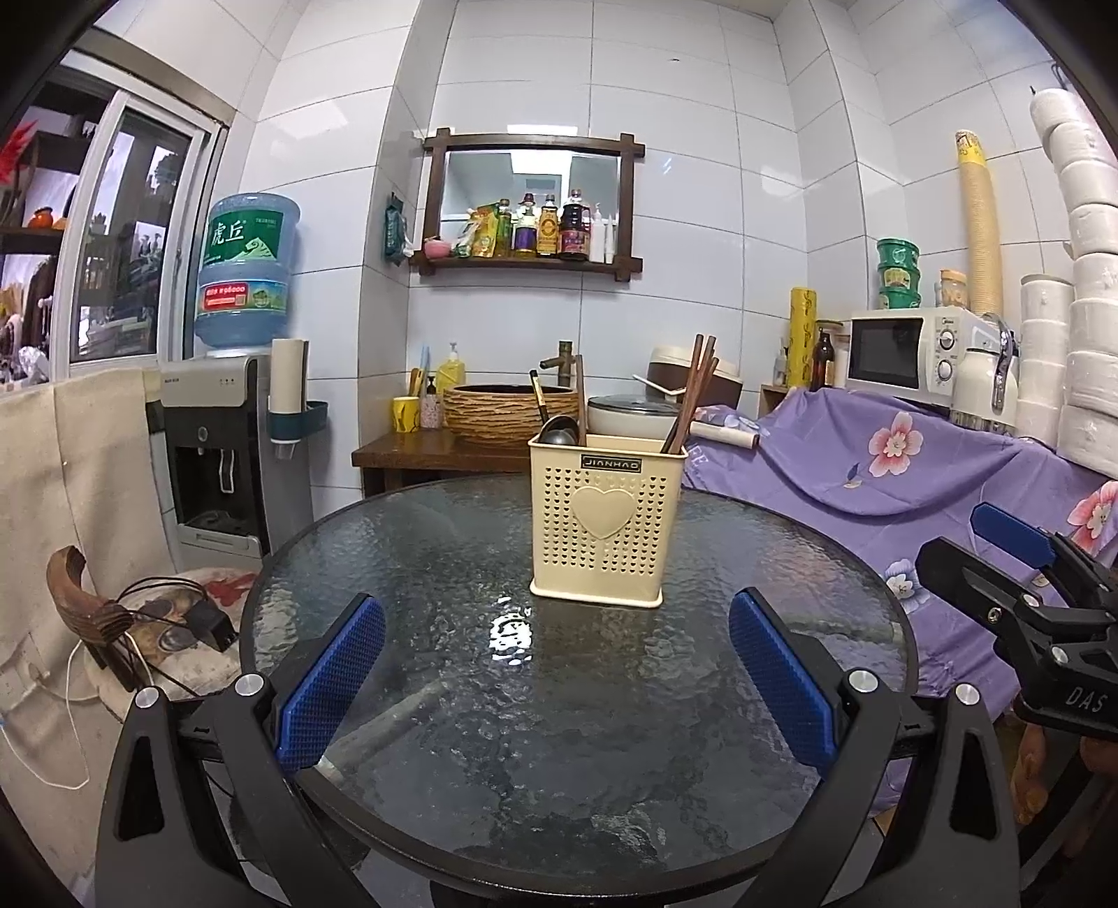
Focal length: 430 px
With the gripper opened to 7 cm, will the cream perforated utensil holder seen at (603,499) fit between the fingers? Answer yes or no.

no

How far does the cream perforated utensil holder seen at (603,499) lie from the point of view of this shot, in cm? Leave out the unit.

38.4

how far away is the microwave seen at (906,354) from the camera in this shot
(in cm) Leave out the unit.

81.0

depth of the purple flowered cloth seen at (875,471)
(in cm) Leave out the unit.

79.0

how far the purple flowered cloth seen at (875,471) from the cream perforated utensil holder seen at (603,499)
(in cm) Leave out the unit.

79.9

